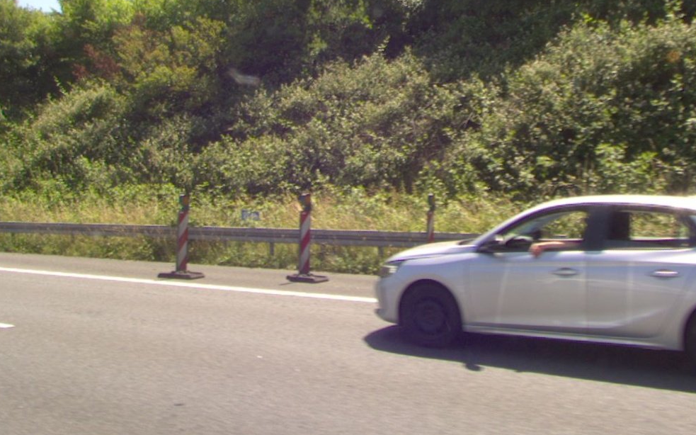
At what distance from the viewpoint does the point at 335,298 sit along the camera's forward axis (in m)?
10.2

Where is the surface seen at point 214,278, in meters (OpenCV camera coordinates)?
(-2.44, 1.06, 12.64)

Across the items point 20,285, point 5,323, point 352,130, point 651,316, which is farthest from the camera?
point 352,130

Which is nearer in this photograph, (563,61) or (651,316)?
(651,316)

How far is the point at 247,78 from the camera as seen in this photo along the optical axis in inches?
1021

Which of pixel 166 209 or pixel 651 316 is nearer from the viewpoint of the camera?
pixel 651 316

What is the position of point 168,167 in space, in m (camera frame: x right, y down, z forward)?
(-5.72, -1.52, 21.72)

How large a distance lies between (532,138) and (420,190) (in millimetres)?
3157

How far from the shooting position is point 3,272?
13519 millimetres

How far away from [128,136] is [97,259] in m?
9.83

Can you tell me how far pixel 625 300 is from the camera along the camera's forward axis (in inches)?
237

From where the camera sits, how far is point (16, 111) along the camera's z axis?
32698mm

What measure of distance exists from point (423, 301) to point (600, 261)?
5.52ft

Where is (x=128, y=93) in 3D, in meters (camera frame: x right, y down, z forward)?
(-8.31, -4.51, 25.76)

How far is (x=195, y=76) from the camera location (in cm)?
2425

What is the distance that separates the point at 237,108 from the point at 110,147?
16.5 ft

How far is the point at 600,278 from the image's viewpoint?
6.11 metres

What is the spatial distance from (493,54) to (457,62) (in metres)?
2.04

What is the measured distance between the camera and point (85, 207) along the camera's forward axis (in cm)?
2035

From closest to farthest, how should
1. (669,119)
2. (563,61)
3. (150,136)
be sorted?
(669,119) < (563,61) < (150,136)

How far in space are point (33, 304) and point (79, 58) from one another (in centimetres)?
2697

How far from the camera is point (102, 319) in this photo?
8402mm

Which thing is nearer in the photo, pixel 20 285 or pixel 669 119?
pixel 20 285
